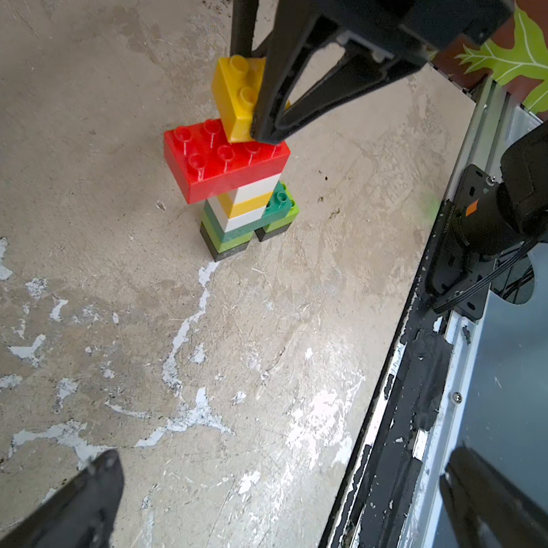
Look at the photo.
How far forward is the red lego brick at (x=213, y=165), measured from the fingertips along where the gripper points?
12.0cm
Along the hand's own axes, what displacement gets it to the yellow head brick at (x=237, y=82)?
left by 2.6cm, then up by 9.4cm, then forward by 12.1cm
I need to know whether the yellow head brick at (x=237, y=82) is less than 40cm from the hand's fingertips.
yes
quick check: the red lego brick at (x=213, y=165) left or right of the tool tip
left
